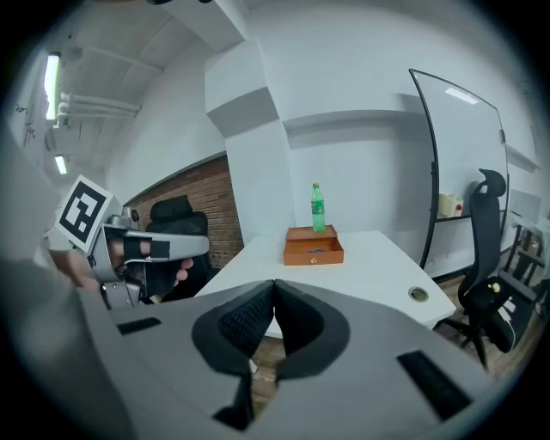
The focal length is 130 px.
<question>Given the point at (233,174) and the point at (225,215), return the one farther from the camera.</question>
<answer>point at (225,215)</answer>
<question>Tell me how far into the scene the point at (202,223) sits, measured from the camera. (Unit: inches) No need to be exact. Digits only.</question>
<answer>34</answer>
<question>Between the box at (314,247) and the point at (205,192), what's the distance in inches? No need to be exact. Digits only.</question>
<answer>43</answer>
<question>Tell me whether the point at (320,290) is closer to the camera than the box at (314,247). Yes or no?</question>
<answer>Yes.</answer>
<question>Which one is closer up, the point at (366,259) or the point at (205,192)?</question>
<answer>point at (366,259)</answer>
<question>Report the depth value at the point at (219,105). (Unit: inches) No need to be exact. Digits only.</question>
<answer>23</answer>
